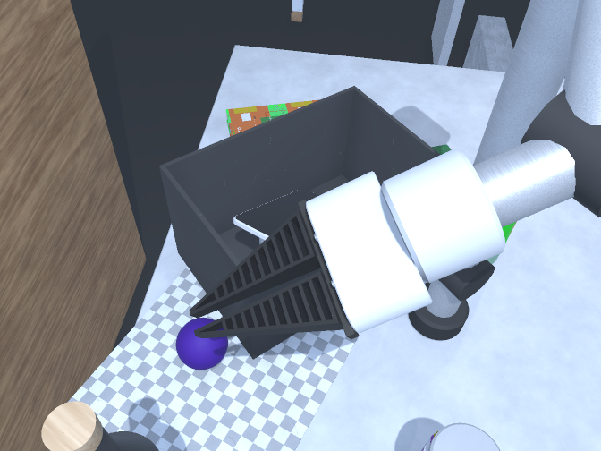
what depth is the ball at [199, 348] at
Use mm. No need to be exact.
Answer:
Depth: 617 millimeters.
How far into the scene is the point at [97, 242], counting from the camera? Use mm. No need to be exact.
Answer:
The point at [97, 242] sits about 1384 millimeters away.
Which is nearer in depth, the point at [247, 119] or the point at [447, 223]?
Answer:
The point at [447, 223] is nearer.
How far away from the viewer does the point at [359, 133] sit? Use mm. No need to be exact.
Answer:
The point at [359, 133] sits about 793 millimeters away.
Pick the farther one: the point at [201, 203] or the point at [412, 125].
Answer:
I think the point at [412, 125].
